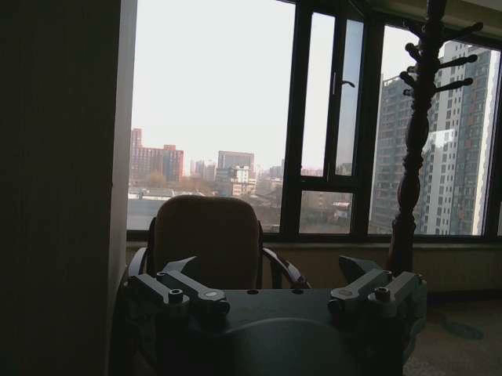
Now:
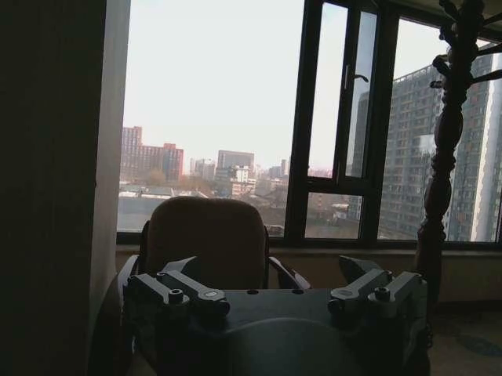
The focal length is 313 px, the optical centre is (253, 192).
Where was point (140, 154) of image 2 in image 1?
[140, 156]
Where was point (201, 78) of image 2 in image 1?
[198, 81]
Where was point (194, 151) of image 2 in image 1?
[193, 152]
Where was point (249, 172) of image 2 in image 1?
[250, 172]
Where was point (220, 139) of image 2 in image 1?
[218, 140]
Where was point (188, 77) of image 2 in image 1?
[185, 81]
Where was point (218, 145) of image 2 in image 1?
[217, 146]
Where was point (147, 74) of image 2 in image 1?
[144, 77]
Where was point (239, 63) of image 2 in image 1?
[235, 66]
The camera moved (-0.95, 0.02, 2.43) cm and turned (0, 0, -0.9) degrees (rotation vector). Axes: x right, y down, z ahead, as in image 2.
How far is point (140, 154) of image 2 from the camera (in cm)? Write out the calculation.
Match in image 1: (140, 156)
Lens distortion: small
Corrected for the turn = (140, 156) rotated by (0, 0, 0.9) degrees = (141, 154)
Disparity in x = 141 - 140 = 1 px, too small to triangulate
Estimated depth ~ 127.2 cm
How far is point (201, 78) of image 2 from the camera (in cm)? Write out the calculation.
Match in image 1: (198, 81)
Lens distortion: small
Corrected for the turn = (198, 81) rotated by (0, 0, 0.9) degrees = (200, 80)
Disparity in y = 80 - 78 = 2 px, too small to triangulate
Estimated depth ~ 132.7 cm
